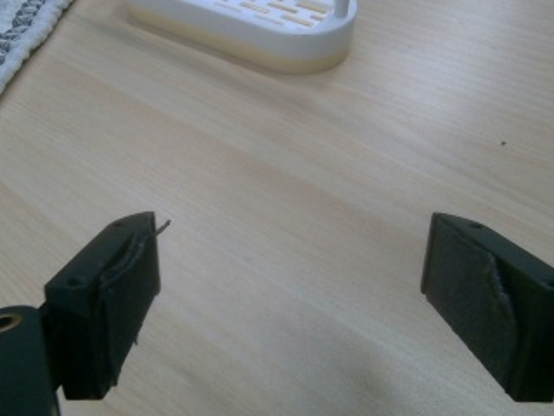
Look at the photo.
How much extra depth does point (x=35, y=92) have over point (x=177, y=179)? 0.035 metres.
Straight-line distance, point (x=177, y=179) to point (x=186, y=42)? 0.112 metres.
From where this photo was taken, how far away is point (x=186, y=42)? 0.238 metres.
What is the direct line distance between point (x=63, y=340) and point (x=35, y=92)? 0.201 metres.
